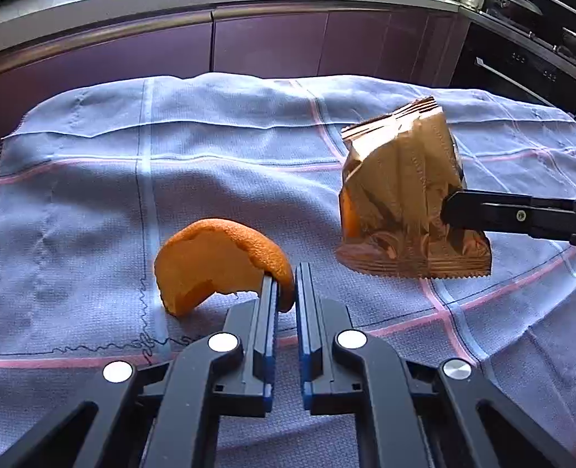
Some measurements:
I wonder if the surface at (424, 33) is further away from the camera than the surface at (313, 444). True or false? true
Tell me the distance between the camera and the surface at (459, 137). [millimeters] 360 mm
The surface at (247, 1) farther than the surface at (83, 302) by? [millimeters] 380 mm
